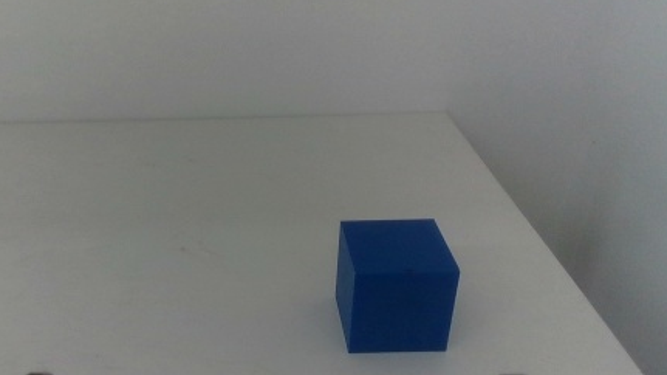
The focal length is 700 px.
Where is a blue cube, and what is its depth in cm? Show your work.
Position in the image: (396, 284)
Edge pixels: (397, 220), (397, 350)
Size in pixels = 350 − 220 = 130 px
Actual size ≈ 6.9 cm
Depth = focal length × actual size ÷ size in pixels = 700 × 6.9 ÷ 130 = 37.2 cm
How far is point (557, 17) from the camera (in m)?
0.606
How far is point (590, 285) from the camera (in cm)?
64.5
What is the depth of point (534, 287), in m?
0.413
